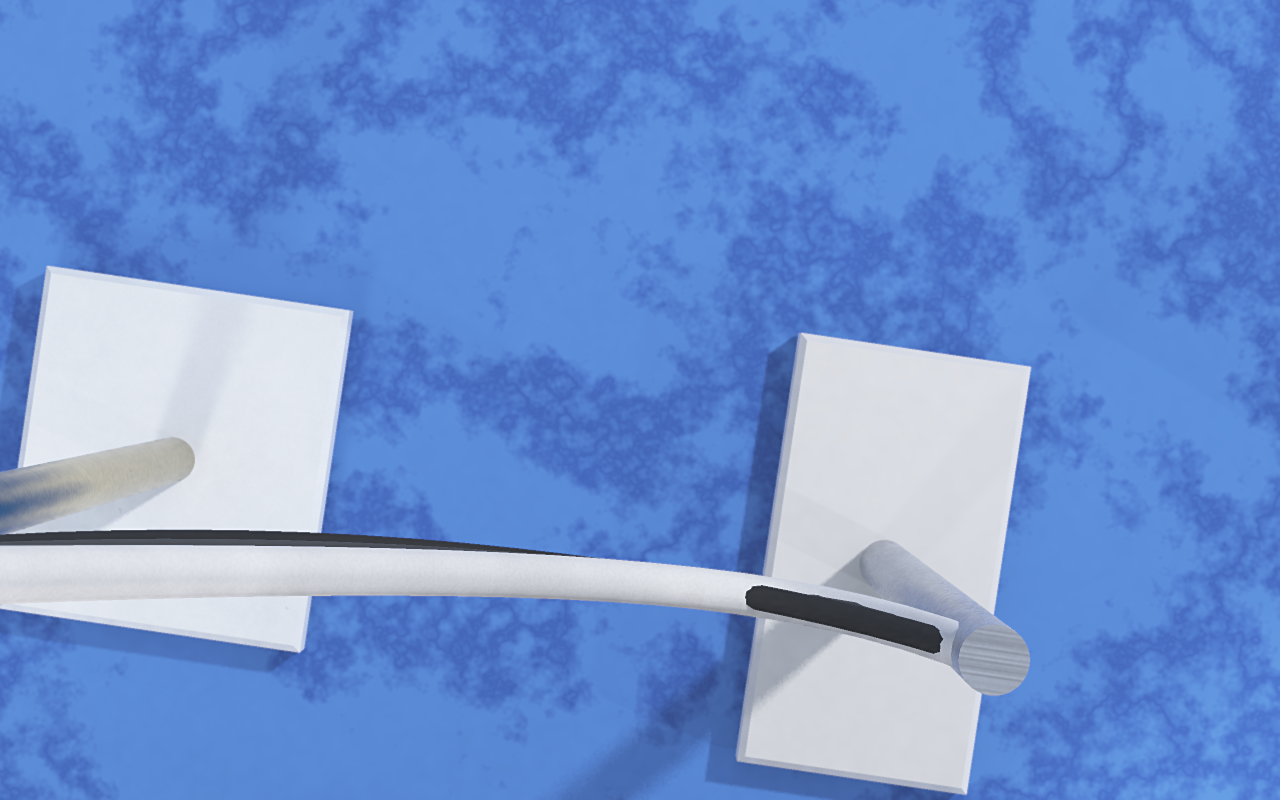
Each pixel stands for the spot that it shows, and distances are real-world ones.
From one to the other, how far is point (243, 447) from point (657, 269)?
0.132 metres

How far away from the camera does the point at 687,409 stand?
820mm

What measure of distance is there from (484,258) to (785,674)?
5.93 inches

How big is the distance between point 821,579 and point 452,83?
18.1cm

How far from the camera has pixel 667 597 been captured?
0.623 m

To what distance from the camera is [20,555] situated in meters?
0.456

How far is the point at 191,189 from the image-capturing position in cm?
81.8

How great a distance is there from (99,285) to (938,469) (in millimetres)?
249

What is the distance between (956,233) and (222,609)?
0.792 feet

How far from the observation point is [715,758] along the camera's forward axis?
0.823 meters

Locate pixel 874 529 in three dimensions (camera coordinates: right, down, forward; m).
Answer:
(0.068, 0.038, 0.806)

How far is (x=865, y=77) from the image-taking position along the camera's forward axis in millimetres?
819

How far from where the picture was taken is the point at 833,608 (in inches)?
24.18

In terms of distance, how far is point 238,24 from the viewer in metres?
0.818

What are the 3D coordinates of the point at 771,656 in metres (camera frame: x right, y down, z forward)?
(0.038, 0.075, 0.807)

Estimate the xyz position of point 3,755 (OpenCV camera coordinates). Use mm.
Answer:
(-188, 105, 822)

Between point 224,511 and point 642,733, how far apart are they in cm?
13.9

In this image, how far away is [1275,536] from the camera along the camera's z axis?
2.696ft
